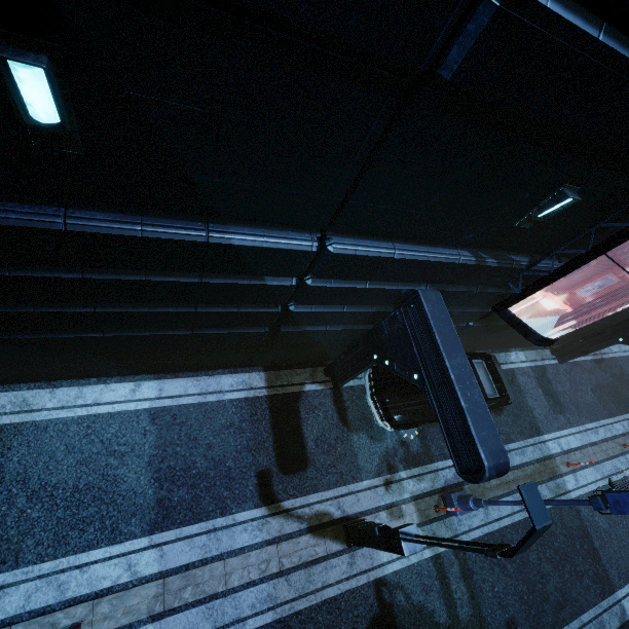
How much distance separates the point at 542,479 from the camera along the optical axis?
11.9 m

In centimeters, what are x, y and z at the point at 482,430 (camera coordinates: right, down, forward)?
(288, 199, 563)

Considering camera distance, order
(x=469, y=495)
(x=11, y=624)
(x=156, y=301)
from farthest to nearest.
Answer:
(x=469, y=495)
(x=11, y=624)
(x=156, y=301)

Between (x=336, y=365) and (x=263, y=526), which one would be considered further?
(x=336, y=365)

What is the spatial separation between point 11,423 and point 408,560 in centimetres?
1032

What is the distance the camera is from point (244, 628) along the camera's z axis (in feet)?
23.0

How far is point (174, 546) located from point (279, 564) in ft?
8.10

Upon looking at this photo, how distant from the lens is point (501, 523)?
10482 mm

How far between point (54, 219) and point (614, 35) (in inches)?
226

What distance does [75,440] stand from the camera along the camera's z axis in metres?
7.44

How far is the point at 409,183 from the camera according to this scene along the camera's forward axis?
4.35m

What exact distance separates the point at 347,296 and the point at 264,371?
15.1 feet

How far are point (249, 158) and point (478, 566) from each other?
12.2m

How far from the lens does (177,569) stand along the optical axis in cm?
707

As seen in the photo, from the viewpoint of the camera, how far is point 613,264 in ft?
27.9

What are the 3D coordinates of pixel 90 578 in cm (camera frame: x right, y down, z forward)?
(-447, 528, 650)

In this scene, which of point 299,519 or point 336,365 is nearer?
point 299,519

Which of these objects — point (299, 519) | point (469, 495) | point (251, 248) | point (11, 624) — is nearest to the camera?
point (251, 248)

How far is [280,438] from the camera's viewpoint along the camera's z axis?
916 centimetres

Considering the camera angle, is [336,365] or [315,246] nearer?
[315,246]

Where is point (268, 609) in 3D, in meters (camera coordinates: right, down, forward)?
(-1.03, 6.64, 7.30)

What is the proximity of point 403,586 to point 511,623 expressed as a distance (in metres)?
3.58

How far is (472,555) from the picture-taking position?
379 inches
